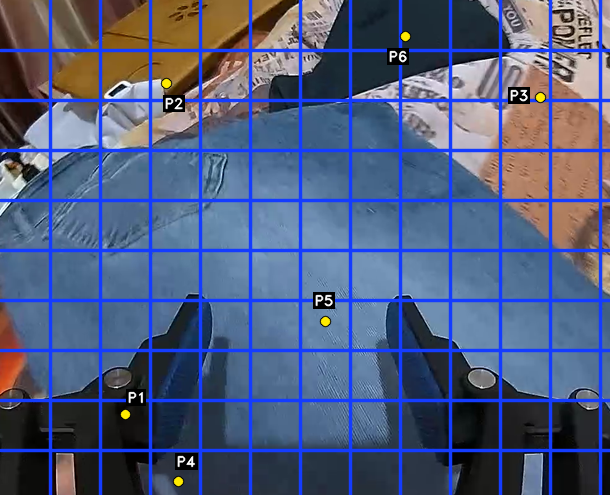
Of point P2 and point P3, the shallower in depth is point P3.
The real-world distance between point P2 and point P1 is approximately 54 centimeters.
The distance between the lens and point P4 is 12 centimeters.
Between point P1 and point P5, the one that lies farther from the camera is point P5.
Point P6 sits 38 centimeters from the camera.
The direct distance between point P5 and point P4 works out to 9 centimeters.
